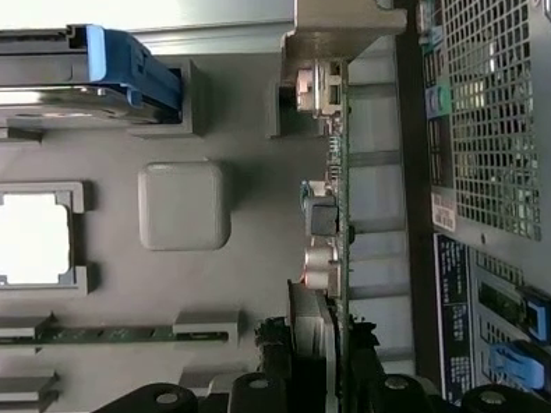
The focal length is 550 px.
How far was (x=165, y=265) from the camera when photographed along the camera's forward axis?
323 mm

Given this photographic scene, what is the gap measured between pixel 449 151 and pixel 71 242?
0.687 ft

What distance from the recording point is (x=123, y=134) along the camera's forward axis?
12.46 inches

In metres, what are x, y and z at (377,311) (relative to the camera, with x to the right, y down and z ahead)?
(0.061, 0.063, 0.332)

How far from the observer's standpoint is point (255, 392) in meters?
0.105

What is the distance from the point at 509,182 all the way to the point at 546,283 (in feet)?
0.136

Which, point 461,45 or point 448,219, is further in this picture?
point 448,219

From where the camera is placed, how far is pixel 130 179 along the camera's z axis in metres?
0.319

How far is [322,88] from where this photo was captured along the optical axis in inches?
5.83

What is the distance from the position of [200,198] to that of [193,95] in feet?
0.382

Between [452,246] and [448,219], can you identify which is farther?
[452,246]

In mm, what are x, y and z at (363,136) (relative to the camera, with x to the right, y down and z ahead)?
(52, -42, 321)

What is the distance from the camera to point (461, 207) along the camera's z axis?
26.2cm

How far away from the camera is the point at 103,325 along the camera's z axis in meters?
0.325

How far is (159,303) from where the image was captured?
32.5 cm

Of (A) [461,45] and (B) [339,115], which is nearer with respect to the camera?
(B) [339,115]

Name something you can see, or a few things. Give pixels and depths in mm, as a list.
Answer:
- gpu (327, 218): 152 mm

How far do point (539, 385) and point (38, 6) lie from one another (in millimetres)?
317
